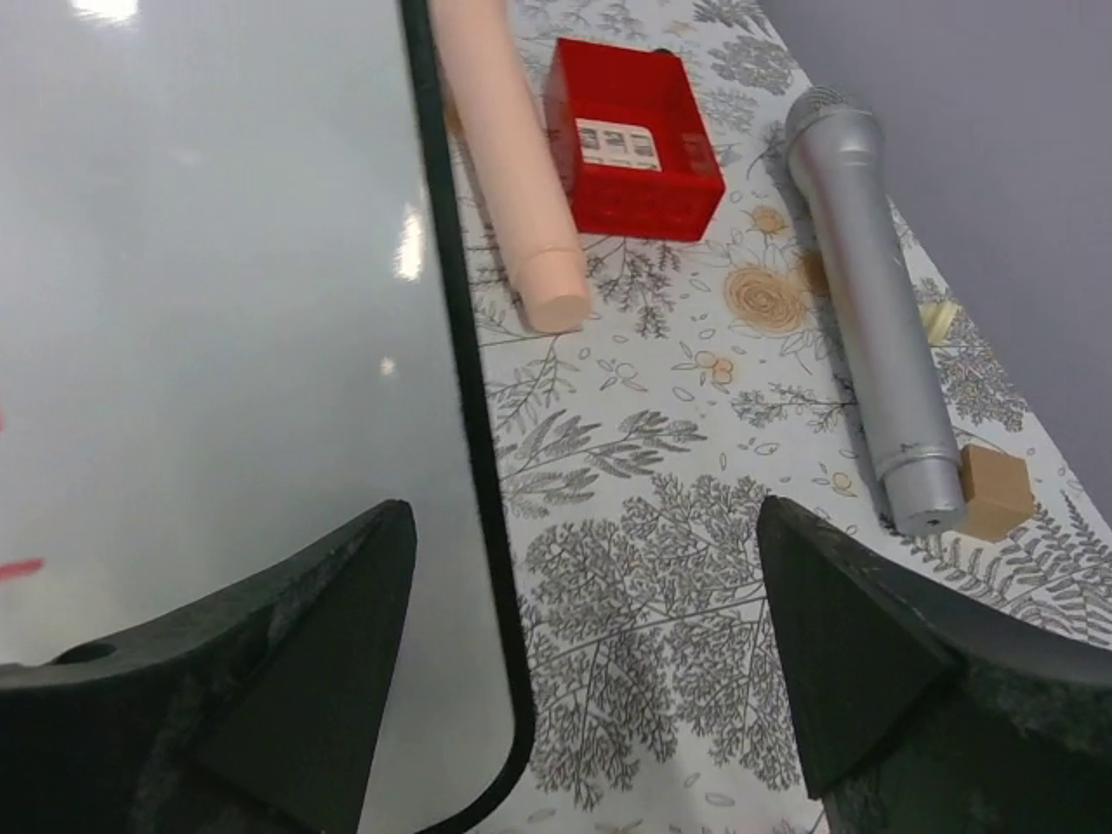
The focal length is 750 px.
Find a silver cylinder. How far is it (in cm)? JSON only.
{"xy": [833, 134], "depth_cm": 35.3}
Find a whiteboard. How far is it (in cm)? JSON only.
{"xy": [153, 383], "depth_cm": 12.6}
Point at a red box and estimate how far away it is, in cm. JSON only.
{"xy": [619, 91], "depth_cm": 37.3}
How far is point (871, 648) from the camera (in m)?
0.091
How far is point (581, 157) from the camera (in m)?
0.310
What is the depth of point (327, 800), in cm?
10.2
